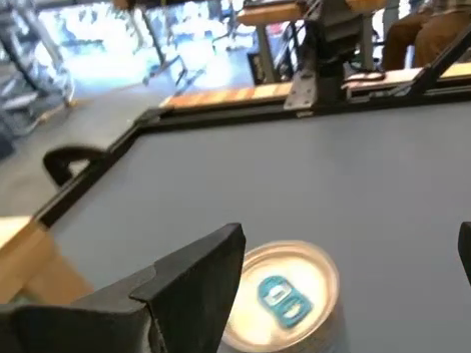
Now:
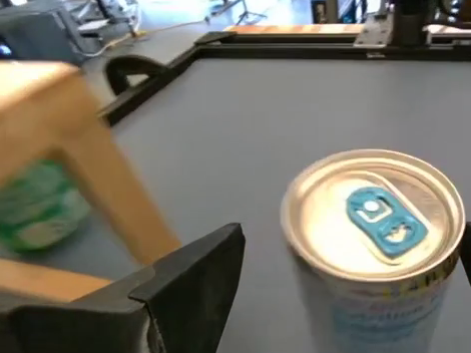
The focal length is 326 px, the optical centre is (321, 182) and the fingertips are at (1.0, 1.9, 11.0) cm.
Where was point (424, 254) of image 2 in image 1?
[311, 320]
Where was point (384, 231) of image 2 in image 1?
[283, 309]
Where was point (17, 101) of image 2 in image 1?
out of view
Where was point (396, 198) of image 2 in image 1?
[291, 281]
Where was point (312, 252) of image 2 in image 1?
[238, 338]
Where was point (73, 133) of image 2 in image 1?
[37, 271]
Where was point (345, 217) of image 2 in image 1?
[256, 303]
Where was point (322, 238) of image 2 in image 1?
[243, 324]
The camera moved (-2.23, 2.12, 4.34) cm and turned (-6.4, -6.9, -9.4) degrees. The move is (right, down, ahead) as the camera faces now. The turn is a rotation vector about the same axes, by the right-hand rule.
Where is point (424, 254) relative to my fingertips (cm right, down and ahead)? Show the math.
In image 1: (311, 320)
Lens distortion: small
Corrected for the turn = (311, 320) rotated by (6.4, 6.9, 9.4) degrees = (331, 279)
Shift in x = 331 − 424 = -93 px
Pixels from centre = 331 − 321 = 10 px
Depth = (focal length × move right − pixels from centre × move ahead) / shift = (326 × (-2.23) − 10 × 4.34) / (-93) = (-726.98 − 43.4) / (-93) = -770.38 / (-93) = 8.3 cm
Right of the camera = (x − centre x) × depth / focal length = (424 − 321) × 8.3 / 326 = 2.6 cm
Down from the camera = (y − centre y) × depth / focal length = (254 − 182) × 8.3 / 326 = 1.8 cm
Offset = (right, down, depth) − fingertips = (2.6, 1.8, 8.3) − (1.0, 1.9, 11.0) = (1.6, -0.1, -2.7) cm
Would closing now pinch that exact spot? yes
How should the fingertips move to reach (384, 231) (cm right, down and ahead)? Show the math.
In image 1: (283, 309)
Lens distortion: small
Corrected for the turn = (283, 309) rotated by (6.4, 6.9, 9.4) degrees = (307, 263)
Shift in x = 307 − 384 = -77 px
Pixels from centre = 307 − 321 = -14 px
Depth = (focal length × move right − pixels from centre × move ahead) / shift = (326 × (-2.23) − (-14) × 4.34) / (-77) = (-726.98 − (-60.76)) / (-77) = -666.22 / (-77) = 8.7 cm
Right of the camera = (x − centre x) × depth / focal length = (384 − 321) × 8.7 / 326 = 1.7 cm
Down from the camera = (y − centre y) × depth / focal length = (231 − 182) × 8.7 / 326 = 1.3 cm
Offset = (right, down, depth) − fingertips = (1.7, 1.3, 8.7) − (1.0, 1.9, 11.0) = (0.7, -0.6, -2.3) cm
Would closing now pinch that exact spot? maybe
